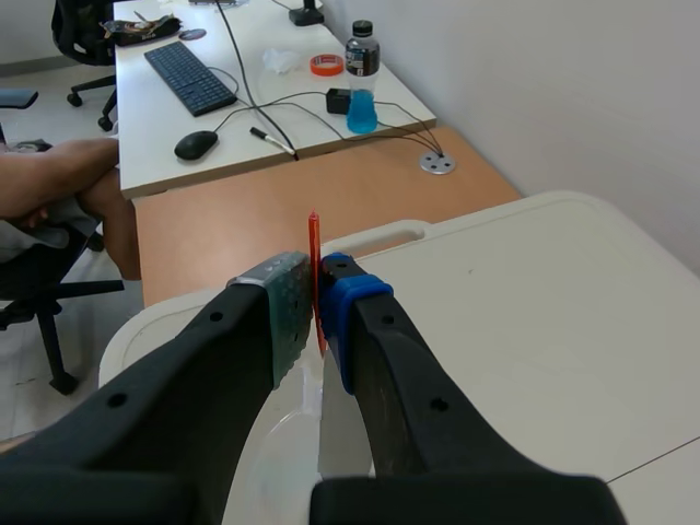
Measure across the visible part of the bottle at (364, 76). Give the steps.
Physical span ≈ 5.8 cm
Endpoints: (349, 76), (377, 76)
Apparent span = 377 - 349 = 28 px
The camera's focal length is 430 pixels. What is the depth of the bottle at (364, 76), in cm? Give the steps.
Distance from the camera = focal length × physical span / apparent span = 430 × 5.8 / 28 = 89.1 cm
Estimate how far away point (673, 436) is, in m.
0.31
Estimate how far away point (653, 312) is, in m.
0.38
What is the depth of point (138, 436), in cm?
6.0
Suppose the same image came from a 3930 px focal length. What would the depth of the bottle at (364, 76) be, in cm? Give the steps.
Distance from the camera = focal length × physical span / apparent span = 3930 × 5.8 / 28 = 814.1 cm
